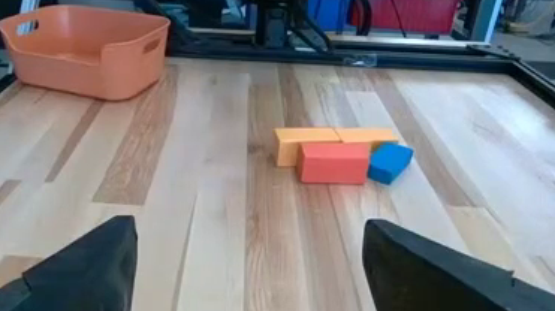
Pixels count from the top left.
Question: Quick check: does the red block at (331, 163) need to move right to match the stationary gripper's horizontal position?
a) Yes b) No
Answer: b

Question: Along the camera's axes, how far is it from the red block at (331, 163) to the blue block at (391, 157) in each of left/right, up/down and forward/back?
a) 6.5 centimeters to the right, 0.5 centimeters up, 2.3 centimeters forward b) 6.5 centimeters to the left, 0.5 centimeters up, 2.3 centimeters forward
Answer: a

